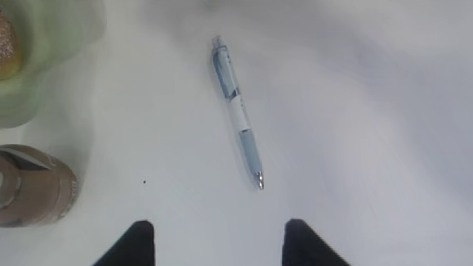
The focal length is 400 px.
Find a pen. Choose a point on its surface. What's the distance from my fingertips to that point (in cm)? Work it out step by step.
Where the fingertips would meet: at (219, 249), depth ≈ 12.0 cm
Pen: at (223, 65), depth ≈ 37.3 cm
Ahead = object depth - fingertip depth = 37.3 - 12.0 = 25.3 cm
Right of the fingertips ≈ 0.8 cm
Down from the fingertips ≈ -10.3 cm
Distance = √(ahead² + right² + down²) = √(25.3² + 0.8² + (-10.3)²) = 27.3 cm
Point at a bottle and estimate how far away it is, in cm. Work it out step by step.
Location: (11, 185)
Opposite edges: (10, 226), (15, 144)
Size in the image = √((15 - 10)² + (226 - 144)²) = 82 px
Actual size ≈ 5.3 cm
Distance = focal length · actual size / size in the image = 400 · 5.3 / 82 = 25.9 cm
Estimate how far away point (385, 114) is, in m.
0.386
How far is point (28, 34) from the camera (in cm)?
36.9
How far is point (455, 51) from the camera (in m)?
0.403
